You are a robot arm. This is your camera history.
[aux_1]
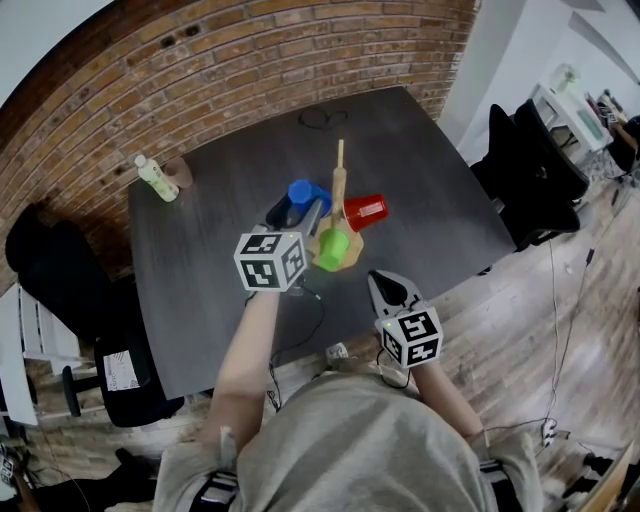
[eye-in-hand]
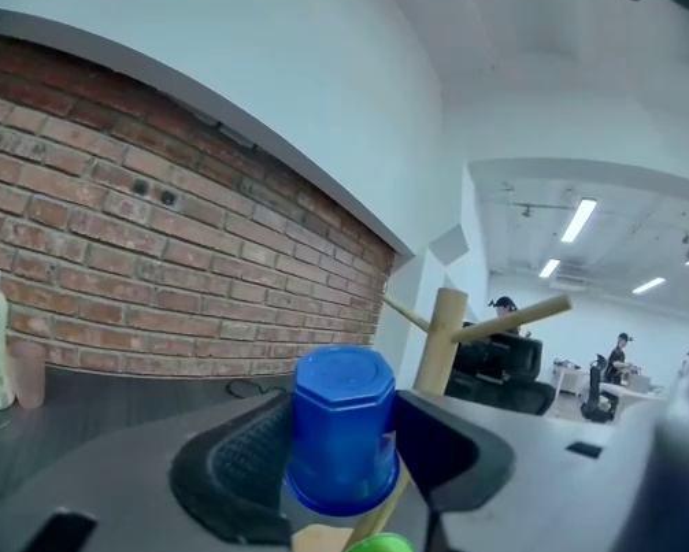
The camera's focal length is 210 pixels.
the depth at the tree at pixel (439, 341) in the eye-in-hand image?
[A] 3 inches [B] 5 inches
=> B
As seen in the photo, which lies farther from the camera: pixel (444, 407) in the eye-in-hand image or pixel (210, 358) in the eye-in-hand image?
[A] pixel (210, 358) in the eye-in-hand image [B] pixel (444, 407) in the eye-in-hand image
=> A
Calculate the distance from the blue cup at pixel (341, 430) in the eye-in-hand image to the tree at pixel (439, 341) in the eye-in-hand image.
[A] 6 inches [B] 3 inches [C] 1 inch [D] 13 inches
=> B
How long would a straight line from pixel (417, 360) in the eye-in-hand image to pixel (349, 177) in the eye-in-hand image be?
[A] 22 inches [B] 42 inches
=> B
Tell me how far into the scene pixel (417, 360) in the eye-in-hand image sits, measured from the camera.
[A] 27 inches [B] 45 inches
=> B
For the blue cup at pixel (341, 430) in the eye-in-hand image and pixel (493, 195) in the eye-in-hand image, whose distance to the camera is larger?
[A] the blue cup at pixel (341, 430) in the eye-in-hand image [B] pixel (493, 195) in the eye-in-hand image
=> B
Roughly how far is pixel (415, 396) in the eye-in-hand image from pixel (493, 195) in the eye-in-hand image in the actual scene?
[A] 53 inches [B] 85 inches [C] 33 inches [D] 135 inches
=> D
